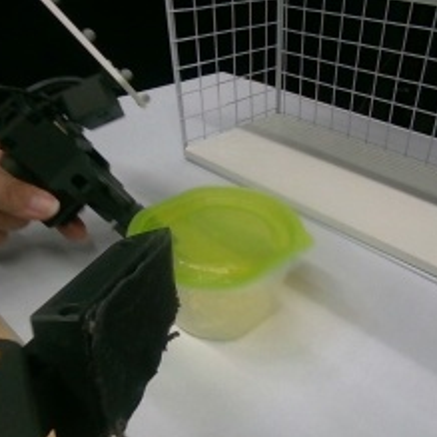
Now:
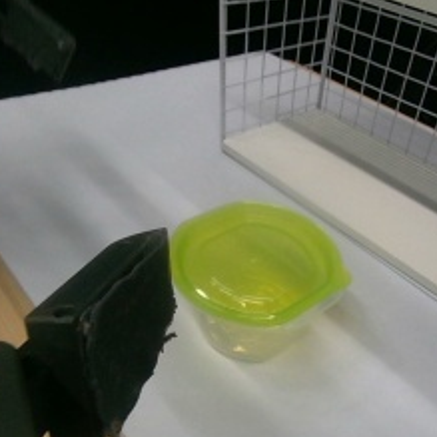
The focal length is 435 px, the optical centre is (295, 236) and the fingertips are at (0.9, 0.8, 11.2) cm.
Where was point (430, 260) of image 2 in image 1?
[396, 231]
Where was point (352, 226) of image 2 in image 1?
[317, 209]
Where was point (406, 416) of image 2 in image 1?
[385, 374]
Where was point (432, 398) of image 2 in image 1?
[409, 355]
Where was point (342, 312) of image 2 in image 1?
[313, 286]
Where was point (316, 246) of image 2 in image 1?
[278, 219]
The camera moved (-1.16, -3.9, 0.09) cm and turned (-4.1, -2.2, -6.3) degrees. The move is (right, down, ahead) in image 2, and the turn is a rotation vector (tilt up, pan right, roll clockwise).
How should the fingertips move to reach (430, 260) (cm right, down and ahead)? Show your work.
Match in image 1: (396, 231)
Lens distortion: small
Without the rotation = (396, 231) rotated by (4.1, 2.2, 6.3) degrees = (416, 212)
Parallax in y = 212 - 260 = -48 px
Pixels from centre = 212 - 236 = -24 px
Depth = (focal length · move down - pixels from centre · move ahead) / parallax = (435 · (-3.9) - (-24) · 0.09) / (-48) = (-1696.5 - (-2.16)) / (-48) = -1694.34 / (-48) = 35.3 cm
Right of the camera = (x - centre x) · depth / focal length = (430 - 295) · 35.3 / 435 = 11.0 cm
Down from the camera = (y - centre y) · depth / focal length = (260 - 236) · 35.3 / 435 = 1.9 cm
Offset = (right, down, depth) - fingertips = (11.0, 1.9, 35.3) - (0.9, 0.8, 11.2) = (10.1, 1.1, 24.1) cm
Is that point where the fingertips would close? no
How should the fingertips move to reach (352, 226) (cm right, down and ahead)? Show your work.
Match in image 1: (317, 209)
Lens distortion: small
Without the rotation = (317, 209) rotated by (4.1, 2.2, 6.3) degrees = (339, 181)
Parallax in y = 181 - 226 = -45 px
Pixels from centre = 181 - 236 = -55 px
Depth = (focal length · move down - pixels from centre · move ahead) / parallax = (435 · (-3.9) - (-55) · 0.09) / (-45) = (-1696.5 - (-4.95)) / (-45) = -1691.55 / (-45) = 37.6 cm
Right of the camera = (x - centre x) · depth / focal length = (352 - 295) · 37.6 / 435 = 4.9 cm
Down from the camera = (y - centre y) · depth / focal length = (226 - 236) · 37.6 / 435 = -0.9 cm
Offset = (right, down, depth) - fingertips = (4.9, -0.9, 37.6) - (0.9, 0.8, 11.2) = (4.0, -1.7, 26.4) cm
Is that point where the fingertips would close? no
